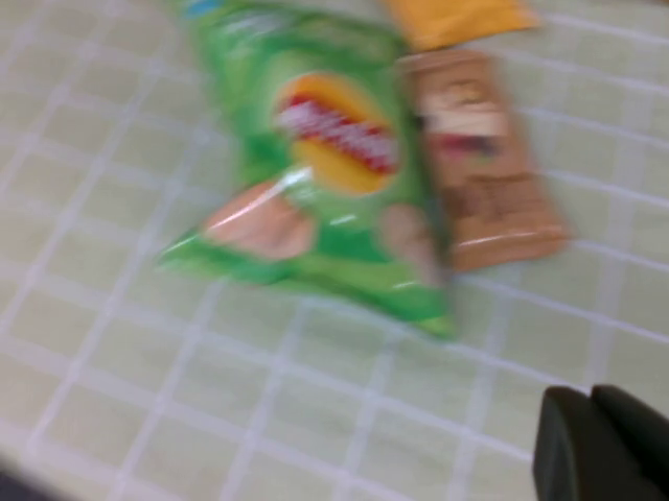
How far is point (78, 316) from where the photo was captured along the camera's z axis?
0.327 metres

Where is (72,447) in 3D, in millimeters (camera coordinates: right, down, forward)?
(-122, 86, 299)

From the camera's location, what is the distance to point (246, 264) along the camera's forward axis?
0.292 metres

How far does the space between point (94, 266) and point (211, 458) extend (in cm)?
12.2

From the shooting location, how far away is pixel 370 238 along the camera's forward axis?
0.288 meters

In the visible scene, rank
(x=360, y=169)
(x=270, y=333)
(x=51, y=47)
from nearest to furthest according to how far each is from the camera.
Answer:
(x=360, y=169), (x=270, y=333), (x=51, y=47)

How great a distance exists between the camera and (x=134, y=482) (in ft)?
0.958

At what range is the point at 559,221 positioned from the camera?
1.078 feet

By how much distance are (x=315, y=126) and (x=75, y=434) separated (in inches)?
7.20

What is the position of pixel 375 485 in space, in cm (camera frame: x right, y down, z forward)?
(2.0, 10.0, 28.9)

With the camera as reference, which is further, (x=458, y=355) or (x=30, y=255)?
(x=30, y=255)

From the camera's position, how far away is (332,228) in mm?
285

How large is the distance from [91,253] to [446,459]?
212 mm

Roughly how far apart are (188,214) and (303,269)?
9.3 centimetres

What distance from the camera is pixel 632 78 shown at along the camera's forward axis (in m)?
0.386

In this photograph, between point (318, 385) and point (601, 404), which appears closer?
point (601, 404)

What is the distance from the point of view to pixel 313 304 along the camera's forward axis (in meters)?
0.327

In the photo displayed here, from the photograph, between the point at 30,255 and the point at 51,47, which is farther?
the point at 51,47

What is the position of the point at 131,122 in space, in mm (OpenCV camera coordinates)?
(-120, -85, 380)

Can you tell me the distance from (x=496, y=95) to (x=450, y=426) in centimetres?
18.8

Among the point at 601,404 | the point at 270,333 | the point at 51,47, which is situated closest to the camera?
the point at 601,404

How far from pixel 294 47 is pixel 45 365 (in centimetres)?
19.8

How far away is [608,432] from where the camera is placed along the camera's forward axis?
0.096 m
